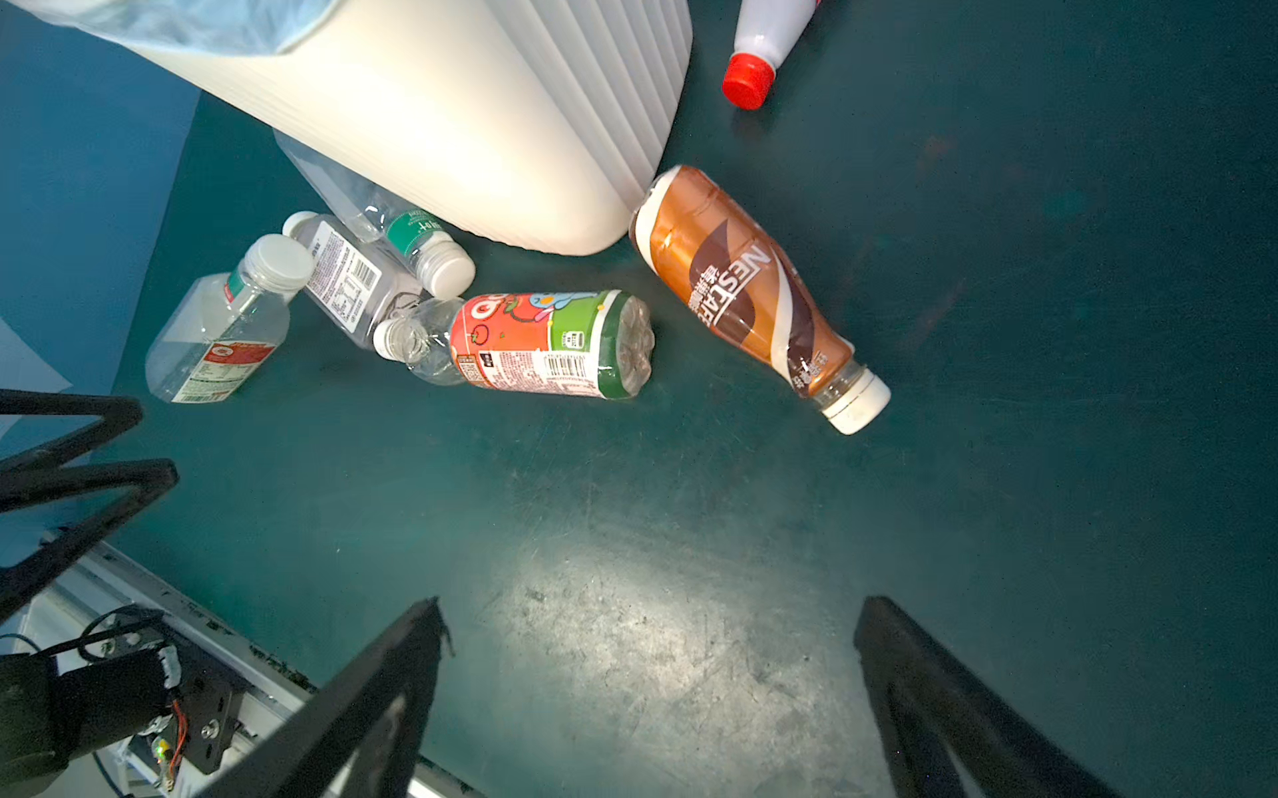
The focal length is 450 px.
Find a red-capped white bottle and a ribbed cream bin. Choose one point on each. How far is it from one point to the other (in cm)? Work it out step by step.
Red-capped white bottle: at (761, 59), depth ≈ 27.6 cm
Ribbed cream bin: at (499, 106), depth ≈ 18.3 cm
Gap in the image plane ≈ 15.3 cm
Depth gap = 27.6 − 18.3 = 9.3 cm
Distance = √(gap in the image plane² + depth gap²) = √(15.3² + 9.3²) = 17.9 cm
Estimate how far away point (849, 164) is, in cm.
27.6
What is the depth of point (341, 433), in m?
0.391
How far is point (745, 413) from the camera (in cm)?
27.5
